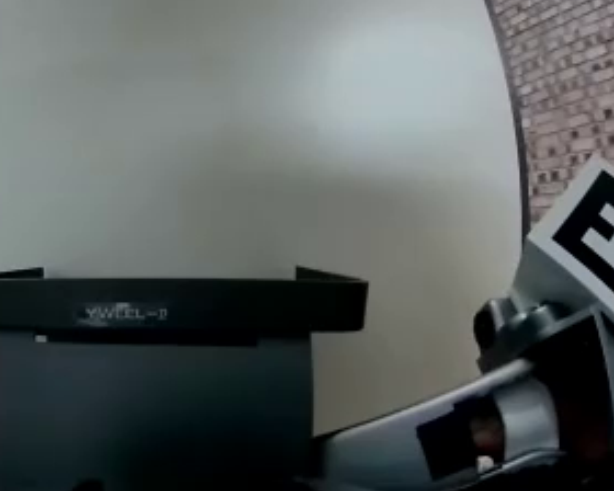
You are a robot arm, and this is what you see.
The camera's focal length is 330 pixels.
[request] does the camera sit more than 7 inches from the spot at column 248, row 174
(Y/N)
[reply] Y
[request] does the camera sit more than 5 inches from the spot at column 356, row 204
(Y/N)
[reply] Y
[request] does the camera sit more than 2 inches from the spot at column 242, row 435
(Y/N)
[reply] Y
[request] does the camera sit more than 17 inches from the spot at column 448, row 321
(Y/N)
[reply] N
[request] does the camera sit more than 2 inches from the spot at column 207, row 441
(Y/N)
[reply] Y
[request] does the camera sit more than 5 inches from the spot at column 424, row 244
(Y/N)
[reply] Y
